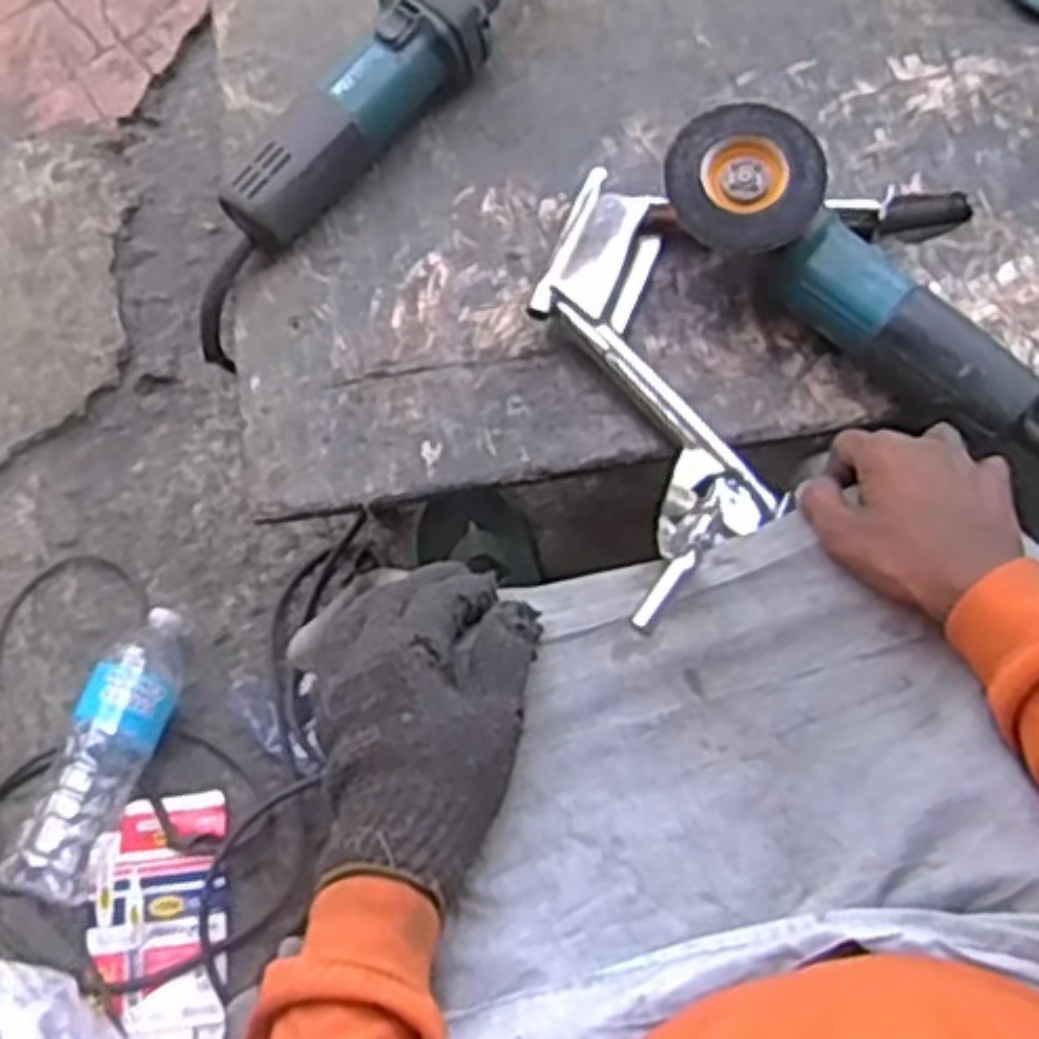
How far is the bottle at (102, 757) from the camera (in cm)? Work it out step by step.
Endpoints: (170, 609), (32, 898)
True size ≈ 28.6 cm
Size in the image = √((170 − 32)² + (898 − 609)²) = 320 px
Focal length ≈ 1170 px
Distance from the camera = focal length × true size ÷ size in the image = 1170 × 28.6 ÷ 320 = 104.6 cm
